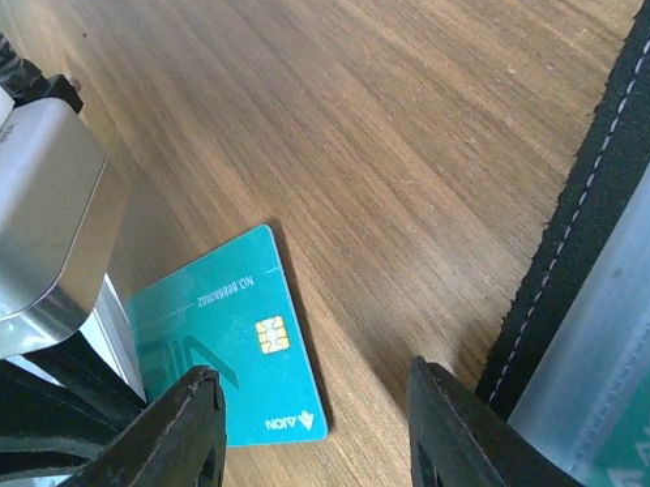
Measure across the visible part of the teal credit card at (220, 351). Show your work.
Real size: about 5.5 cm
Endpoints: (195, 262), (247, 445)
Apparent size = sqrt((247 - 195)^2 + (445 - 262)^2) = 190 px
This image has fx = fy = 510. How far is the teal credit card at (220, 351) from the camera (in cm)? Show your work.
Distance from the camera = focal length * real size / apparent size = 510 * 5.5 / 190 = 14.8 cm
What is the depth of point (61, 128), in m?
0.090
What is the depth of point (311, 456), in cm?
12.6
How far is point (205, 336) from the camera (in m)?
0.153
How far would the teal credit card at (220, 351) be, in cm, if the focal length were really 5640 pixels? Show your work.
Distance from the camera = focal length * real size / apparent size = 5640 * 5.5 / 190 = 163.3 cm
